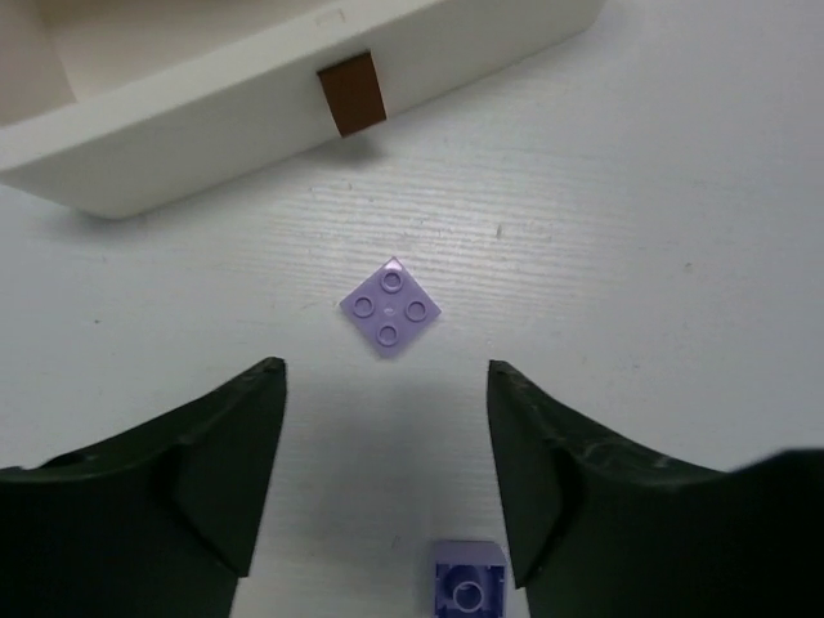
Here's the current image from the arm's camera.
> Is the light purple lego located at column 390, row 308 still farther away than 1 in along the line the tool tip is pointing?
Yes
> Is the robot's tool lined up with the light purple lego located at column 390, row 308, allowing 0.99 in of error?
No
